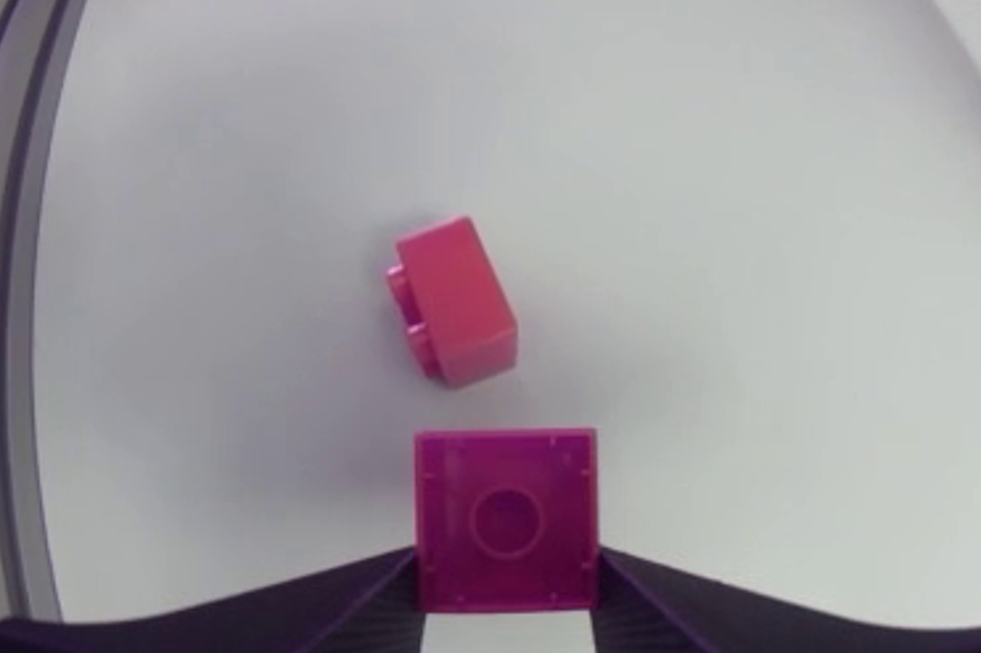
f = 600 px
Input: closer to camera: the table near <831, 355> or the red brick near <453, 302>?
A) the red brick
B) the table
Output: A
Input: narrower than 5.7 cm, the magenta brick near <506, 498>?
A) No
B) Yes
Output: B
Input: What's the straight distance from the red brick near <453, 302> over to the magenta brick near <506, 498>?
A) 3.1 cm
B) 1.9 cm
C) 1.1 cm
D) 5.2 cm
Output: D
